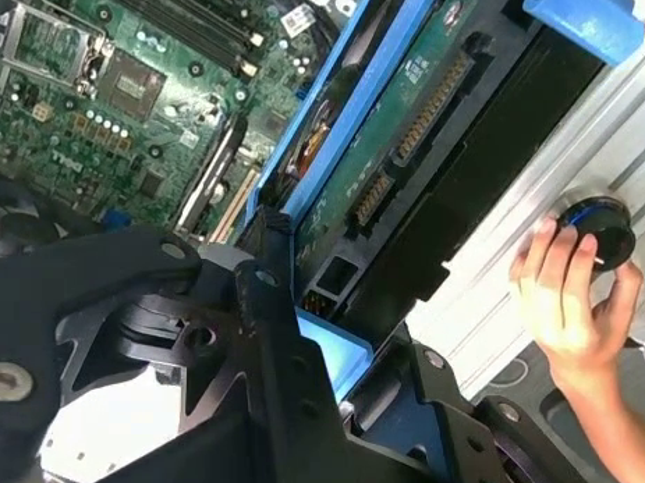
Teleop here, how wide is the small square chip at column 130, row 85 so I can set the jaws? Tell me briefly.
Answer:
Width-wise, the small square chip at column 130, row 85 comes in at 4.1 cm.
